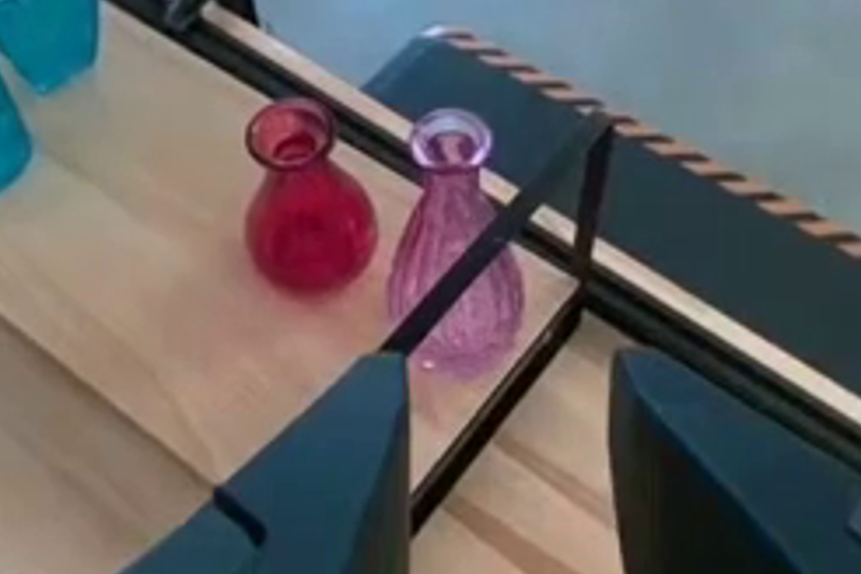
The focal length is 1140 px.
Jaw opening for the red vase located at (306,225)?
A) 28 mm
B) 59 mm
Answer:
B) 59 mm
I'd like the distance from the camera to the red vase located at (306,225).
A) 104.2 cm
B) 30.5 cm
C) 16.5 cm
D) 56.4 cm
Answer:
D) 56.4 cm
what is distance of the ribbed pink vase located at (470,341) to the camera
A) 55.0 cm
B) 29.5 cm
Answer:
A) 55.0 cm
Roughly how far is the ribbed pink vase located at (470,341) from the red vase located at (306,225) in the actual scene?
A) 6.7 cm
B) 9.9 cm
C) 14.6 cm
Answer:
B) 9.9 cm
